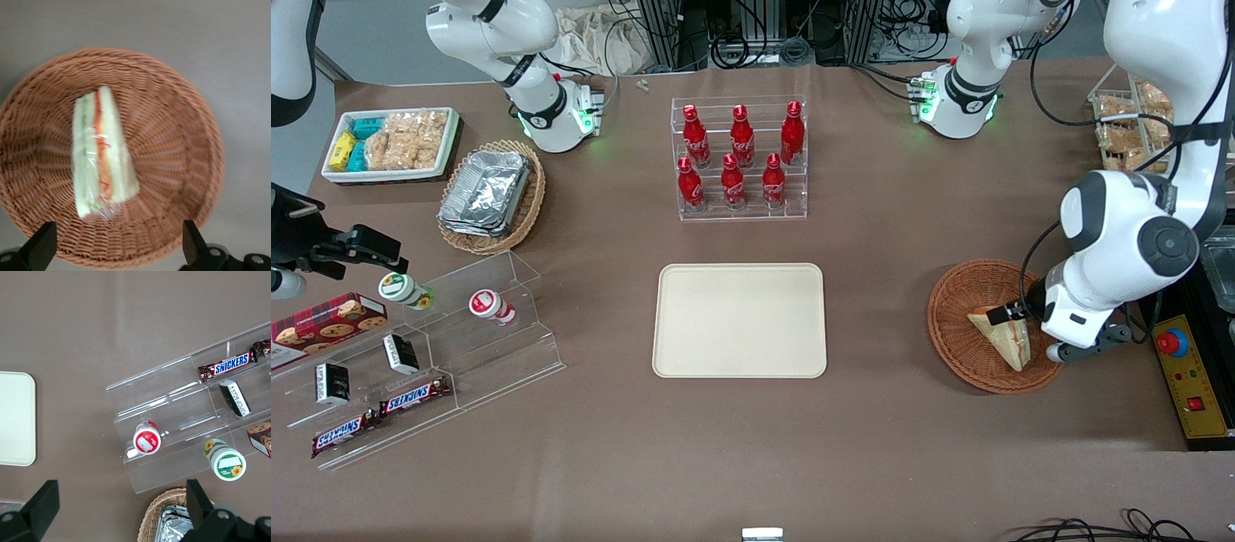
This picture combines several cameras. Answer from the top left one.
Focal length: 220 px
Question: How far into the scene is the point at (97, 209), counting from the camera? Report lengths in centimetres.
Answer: 21.6 cm

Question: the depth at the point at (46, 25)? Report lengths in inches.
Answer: 11.6 in

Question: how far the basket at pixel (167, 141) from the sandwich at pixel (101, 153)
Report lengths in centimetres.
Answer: 11.4 cm

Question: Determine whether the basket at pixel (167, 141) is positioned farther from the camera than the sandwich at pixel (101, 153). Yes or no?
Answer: Yes

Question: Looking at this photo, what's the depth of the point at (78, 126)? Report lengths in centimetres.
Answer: 25.0 cm

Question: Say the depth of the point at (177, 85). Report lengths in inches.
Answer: 9.9 in

